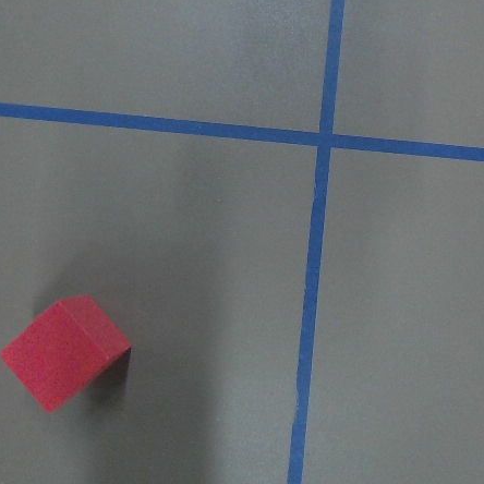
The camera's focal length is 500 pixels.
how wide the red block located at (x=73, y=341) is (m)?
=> 0.066 meters
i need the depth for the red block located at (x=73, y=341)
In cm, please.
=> 31.0 centimeters
